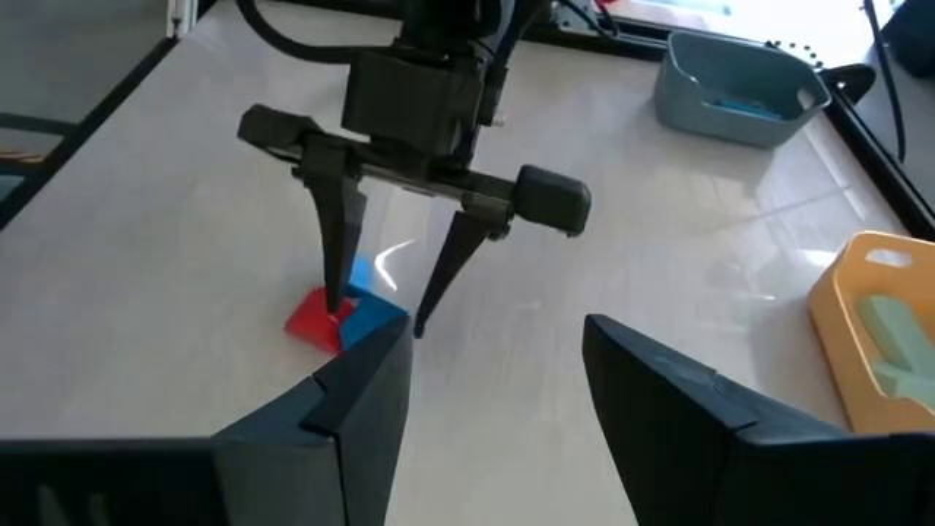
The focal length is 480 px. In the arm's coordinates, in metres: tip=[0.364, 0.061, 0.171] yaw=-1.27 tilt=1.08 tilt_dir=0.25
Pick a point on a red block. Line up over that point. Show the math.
Red block: pixel (308, 316)
Spot straight below the gripper: (450, 521)
Gap right in the picture ≈ -0.089 m
Gap up in the picture ≈ 0.101 m
Picture right, in the arm's axes = (cos(yaw), sin(yaw)) = (cos(-1.27), sin(-1.27)) = (0.296, -0.955)
Picture up, in the arm's axes = (-sin(yaw), cos(yaw)) = (0.955, 0.296)
Move = gap right · picture right + gap up · picture up = -0.089 · (0.296, -0.955) + 0.101 · (0.955, 0.296) = (0.070, 0.115) m
New position = tip + move = (0.364, 0.061) + (0.070, 0.115) = (0.434, 0.176) m
Length of the move = √(0.070² + 0.115²) = 0.135 m
Already lined up (within 0.02 m)? 0.135 ≥ 0.02, so no
